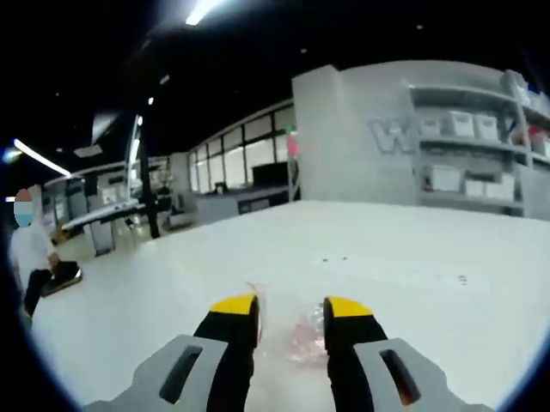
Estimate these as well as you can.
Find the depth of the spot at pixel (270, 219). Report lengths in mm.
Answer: The depth is 675 millimetres.
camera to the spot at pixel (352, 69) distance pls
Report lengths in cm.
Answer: 195.4 centimetres.
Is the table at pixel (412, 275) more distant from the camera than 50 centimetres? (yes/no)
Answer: No
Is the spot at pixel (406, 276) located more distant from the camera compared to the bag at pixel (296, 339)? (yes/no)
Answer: Yes
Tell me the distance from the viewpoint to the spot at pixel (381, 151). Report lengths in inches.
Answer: The camera is 82.2 inches from the spot at pixel (381, 151).
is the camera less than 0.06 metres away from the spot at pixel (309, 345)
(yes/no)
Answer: No
